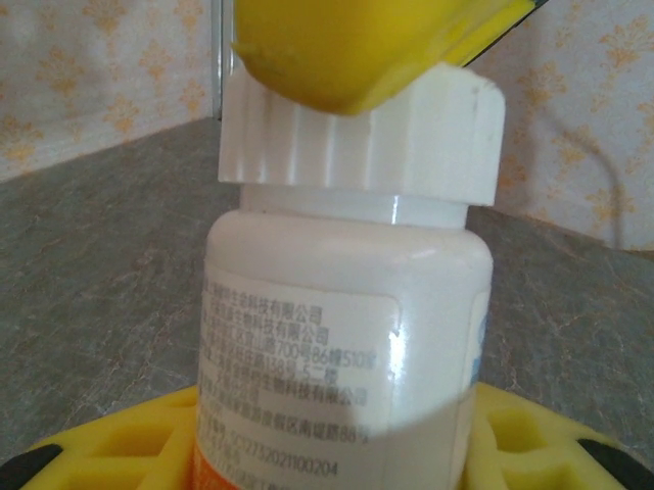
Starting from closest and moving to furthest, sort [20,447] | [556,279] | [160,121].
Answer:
[20,447]
[556,279]
[160,121]

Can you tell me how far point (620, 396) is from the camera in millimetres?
307

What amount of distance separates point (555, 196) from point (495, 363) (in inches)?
14.02

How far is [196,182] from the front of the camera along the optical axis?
19.52 inches

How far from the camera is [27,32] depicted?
41.5 centimetres

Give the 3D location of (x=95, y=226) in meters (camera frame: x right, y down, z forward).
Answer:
(-0.222, -0.019, 0.391)

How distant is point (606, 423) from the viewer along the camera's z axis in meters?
0.285

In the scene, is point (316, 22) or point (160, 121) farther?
point (160, 121)

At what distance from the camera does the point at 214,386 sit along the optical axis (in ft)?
0.191

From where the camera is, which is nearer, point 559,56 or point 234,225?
point 234,225

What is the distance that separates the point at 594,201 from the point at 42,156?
0.709 metres

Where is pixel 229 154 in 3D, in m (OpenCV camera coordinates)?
(-0.014, -0.014, 0.061)

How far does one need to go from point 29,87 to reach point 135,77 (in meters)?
0.145

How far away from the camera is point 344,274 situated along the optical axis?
0.050 metres

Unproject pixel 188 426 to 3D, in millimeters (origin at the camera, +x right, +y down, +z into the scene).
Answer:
(-23, 31, 69)

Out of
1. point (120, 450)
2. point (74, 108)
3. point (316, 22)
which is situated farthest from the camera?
point (74, 108)

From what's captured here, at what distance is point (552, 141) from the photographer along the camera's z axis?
0.536 m

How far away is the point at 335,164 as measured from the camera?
52mm

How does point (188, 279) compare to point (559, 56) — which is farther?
point (559, 56)

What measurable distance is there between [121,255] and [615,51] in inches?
23.04

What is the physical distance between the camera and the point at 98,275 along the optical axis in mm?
336

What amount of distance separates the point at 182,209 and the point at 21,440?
26.4 cm

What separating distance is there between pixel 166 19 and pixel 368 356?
0.652 metres
